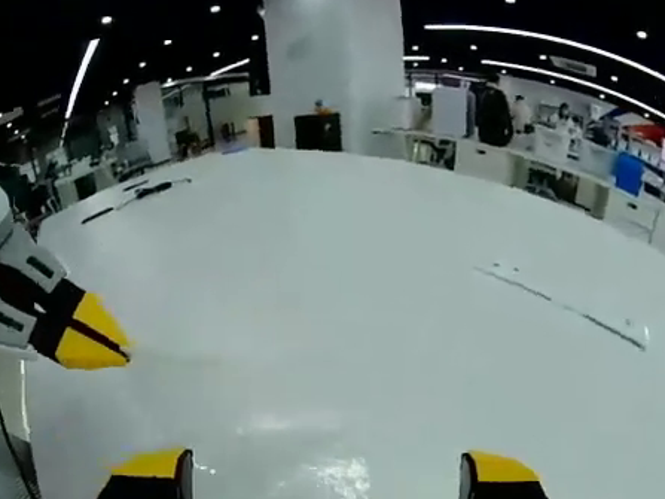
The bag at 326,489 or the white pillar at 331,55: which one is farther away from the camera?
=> white pillar
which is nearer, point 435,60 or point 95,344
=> point 95,344
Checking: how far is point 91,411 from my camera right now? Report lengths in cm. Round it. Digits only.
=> 20
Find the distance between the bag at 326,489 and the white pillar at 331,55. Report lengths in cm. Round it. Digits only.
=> 282
